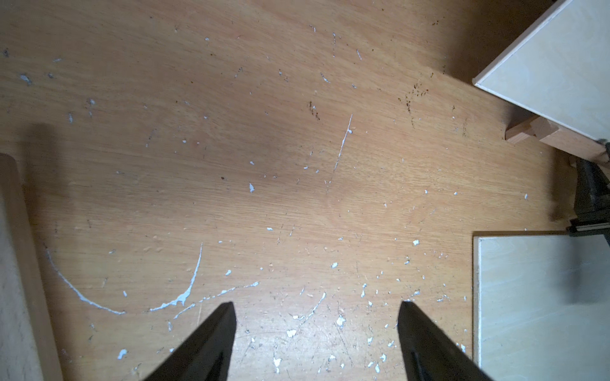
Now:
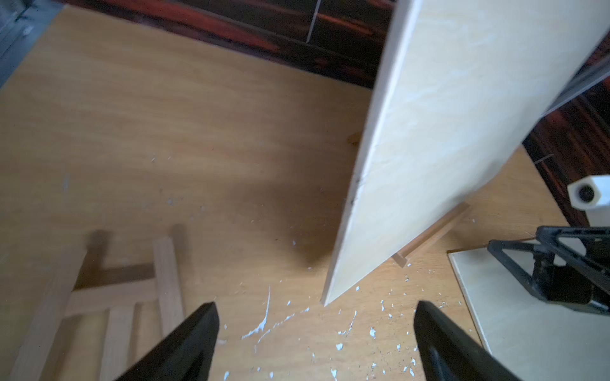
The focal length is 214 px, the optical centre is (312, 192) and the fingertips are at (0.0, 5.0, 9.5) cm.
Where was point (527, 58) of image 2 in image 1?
out of view
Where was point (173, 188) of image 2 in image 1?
[33, 54]
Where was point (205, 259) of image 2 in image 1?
[94, 192]
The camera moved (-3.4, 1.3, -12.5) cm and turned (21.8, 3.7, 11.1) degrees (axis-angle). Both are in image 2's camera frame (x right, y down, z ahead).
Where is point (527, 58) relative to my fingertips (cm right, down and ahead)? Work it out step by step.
Match in image 1: out of view, so can't triangulate
Depth by eye ≈ 17.2 cm
Right of the camera ≈ 17.3 cm
Down from the camera ≈ -10.2 cm
From the fingertips = (right, down, depth) - fingertips = (17.3, -10.2, 17.2) - (0.0, 5.0, 9.5) = (17.3, -15.2, 7.7) cm
Between the fingers? no
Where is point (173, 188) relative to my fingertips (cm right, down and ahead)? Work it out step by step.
Match in image 1: (33, 54)
Lens distortion: small
Without the rotation = (33, 54) rotated by (-21.8, -3.7, -11.1) degrees = (15, 196)
Disparity in x = 15 - 173 = -158 px
Pixels from centre = 15 - 312 = -297 px
Depth = (focal length * move right - pixels from centre * move ahead) / disparity = (214 * (-3.4) - (-297) * (-12.5)) / (-158) = (-727.6 - 3712.5) / (-158) = -4440.1 / (-158) = 28.1 cm
Right of the camera = (x - centre x) * depth / focal length = (173 - 312) * 28.1 / 214 = -18.3 cm
Down from the camera = (y - centre y) * depth / focal length = (188 - 192) * 28.1 / 214 = -0.5 cm
From the fingertips = (right, down, depth) - fingertips = (-18.3, -0.5, 28.1) - (0.0, 5.0, 9.5) = (-18.3, -5.5, 18.6) cm
Between the fingers? no
